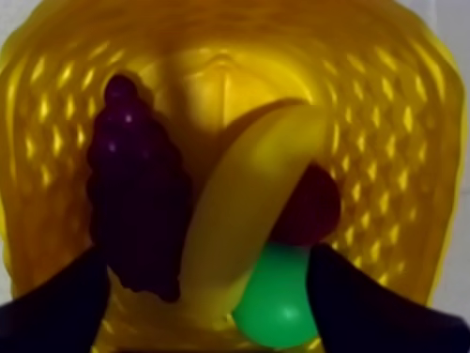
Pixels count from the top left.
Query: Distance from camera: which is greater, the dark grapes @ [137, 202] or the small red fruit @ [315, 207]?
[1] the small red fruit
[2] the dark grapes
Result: 1
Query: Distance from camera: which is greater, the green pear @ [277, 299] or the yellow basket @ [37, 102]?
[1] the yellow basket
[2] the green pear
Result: 2
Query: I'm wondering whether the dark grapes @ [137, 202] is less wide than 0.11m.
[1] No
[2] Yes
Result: 2
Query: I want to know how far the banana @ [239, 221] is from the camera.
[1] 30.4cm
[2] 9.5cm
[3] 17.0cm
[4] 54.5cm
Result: 3
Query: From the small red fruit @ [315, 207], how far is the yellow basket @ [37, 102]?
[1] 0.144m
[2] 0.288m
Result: 1
